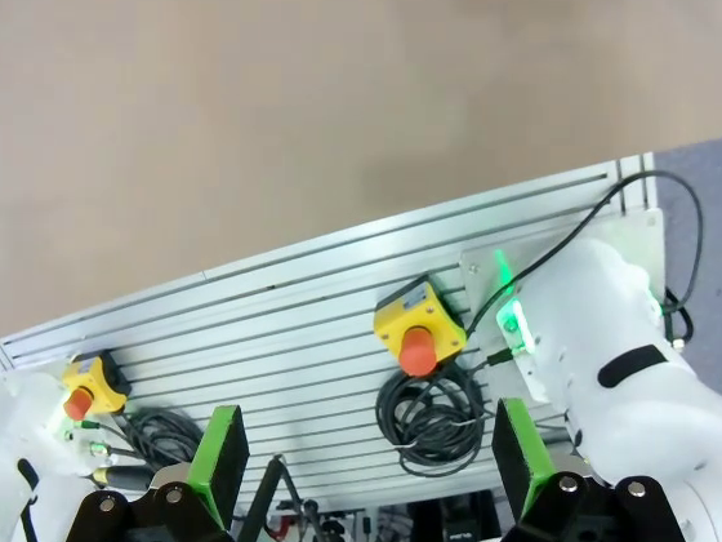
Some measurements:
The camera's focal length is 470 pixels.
### I'm trying to tell which is farther from the camera, the spot at [79, 170] or the spot at [579, 195]. Answer in a sentence.
The more distant is the spot at [579, 195].

### need distance the spot at [110, 142] to the spot at [640, 430]
Answer in inches. Roughly is fine. Tell me briefly.
Looks like 18 inches.

### Give me the depth of the spot at [640, 430]. Answer in inches. Roughly is fine. Tell me briefly.
Looks like 11 inches.

### Do you think the spot at [455, 502] or the spot at [696, 399] is closer to the camera? Tell me briefly.
The spot at [696, 399], by the look of it.

### Tell me the distance between the spot at [455, 502] and the spot at [553, 506]. Answer in inches. Roughly is fine. Tell me briefly.
Roughly 28 inches.

